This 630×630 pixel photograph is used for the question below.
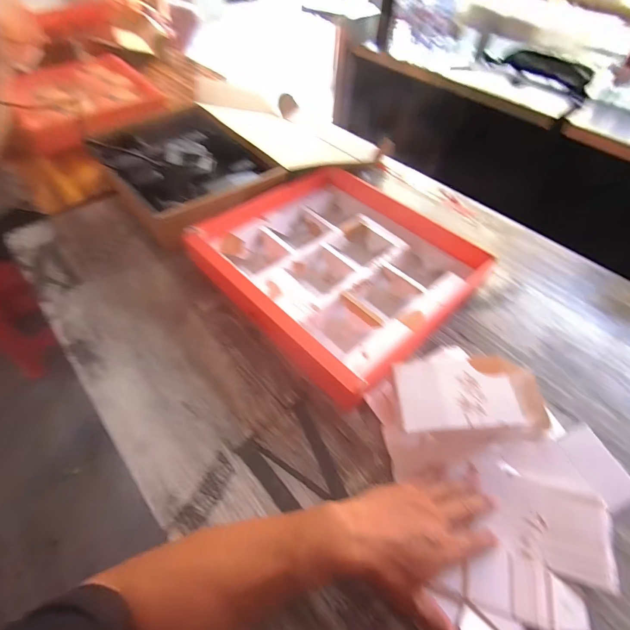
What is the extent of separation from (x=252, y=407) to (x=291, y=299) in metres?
0.167

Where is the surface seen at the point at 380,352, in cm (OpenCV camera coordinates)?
(8.7, 5.0, 45.6)

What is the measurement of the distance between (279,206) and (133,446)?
0.460m

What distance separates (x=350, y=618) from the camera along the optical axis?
0.325 m

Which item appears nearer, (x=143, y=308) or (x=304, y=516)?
(x=304, y=516)

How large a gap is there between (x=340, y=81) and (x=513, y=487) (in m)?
1.403

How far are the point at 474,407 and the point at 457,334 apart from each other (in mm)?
160

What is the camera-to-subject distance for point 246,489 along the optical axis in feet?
1.280

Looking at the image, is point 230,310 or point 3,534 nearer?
point 230,310

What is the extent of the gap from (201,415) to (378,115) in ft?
4.306

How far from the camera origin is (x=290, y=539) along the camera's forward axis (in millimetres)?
297

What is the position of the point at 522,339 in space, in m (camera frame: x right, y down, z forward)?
(0.318, 0.038, 0.525)

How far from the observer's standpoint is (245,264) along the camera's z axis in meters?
0.592

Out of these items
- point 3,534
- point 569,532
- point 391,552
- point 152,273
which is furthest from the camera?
point 3,534

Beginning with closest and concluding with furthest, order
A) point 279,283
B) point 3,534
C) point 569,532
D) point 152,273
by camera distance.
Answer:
point 569,532
point 279,283
point 152,273
point 3,534

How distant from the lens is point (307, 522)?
1.005 ft

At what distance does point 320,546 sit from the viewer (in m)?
0.293

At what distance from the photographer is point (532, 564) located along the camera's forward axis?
0.348 metres

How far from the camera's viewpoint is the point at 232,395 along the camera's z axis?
0.459 meters

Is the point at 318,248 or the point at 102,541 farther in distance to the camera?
the point at 102,541

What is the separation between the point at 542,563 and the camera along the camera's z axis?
0.348 m

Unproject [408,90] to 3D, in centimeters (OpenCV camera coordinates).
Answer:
(33.0, -79.4, 121.2)

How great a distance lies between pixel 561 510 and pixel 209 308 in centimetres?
51.4
